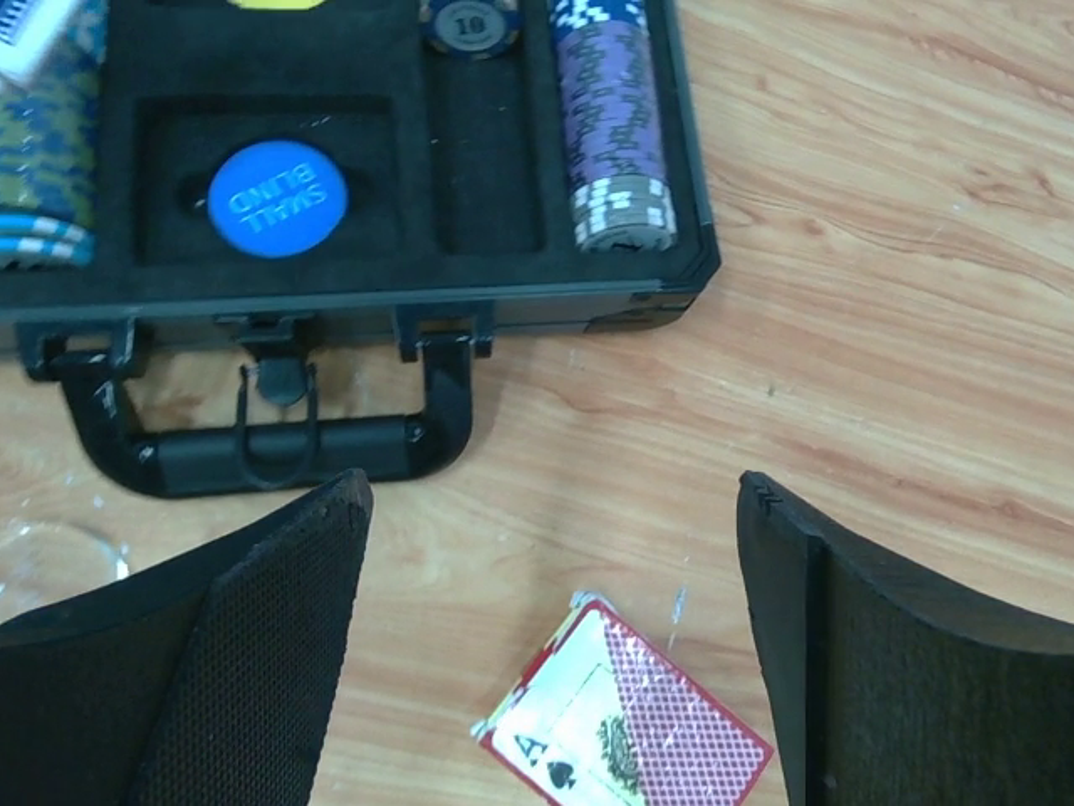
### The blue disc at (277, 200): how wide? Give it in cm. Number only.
5.0

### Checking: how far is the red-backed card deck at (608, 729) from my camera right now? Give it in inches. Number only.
10.2

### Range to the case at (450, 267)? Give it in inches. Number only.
10.3

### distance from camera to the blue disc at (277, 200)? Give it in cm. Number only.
27.4

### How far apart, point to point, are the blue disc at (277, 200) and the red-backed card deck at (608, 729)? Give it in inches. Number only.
9.1

